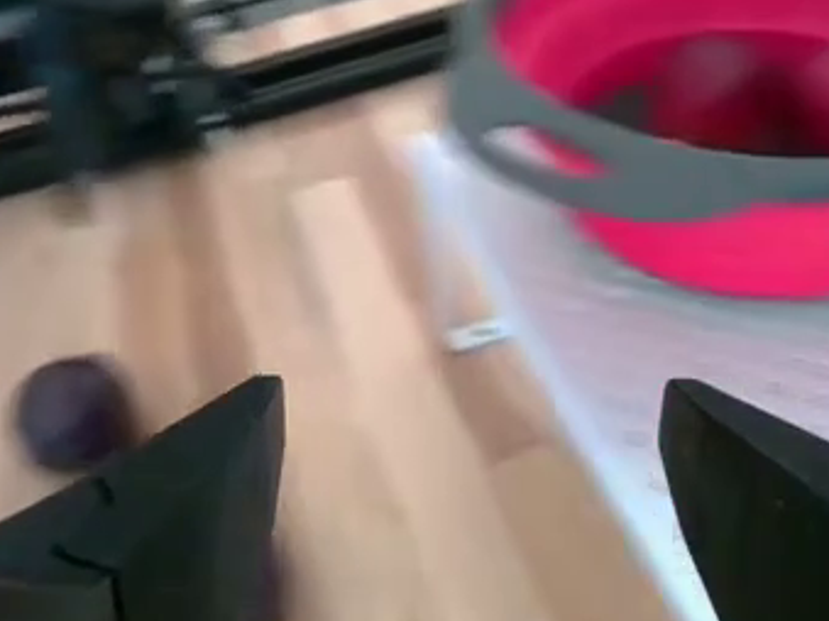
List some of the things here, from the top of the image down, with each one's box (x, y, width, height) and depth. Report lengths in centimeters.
- red apple: [648, 34, 135, 120]; 29.5 cm
- dark purple ball: [12, 355, 125, 117]; 39.1 cm

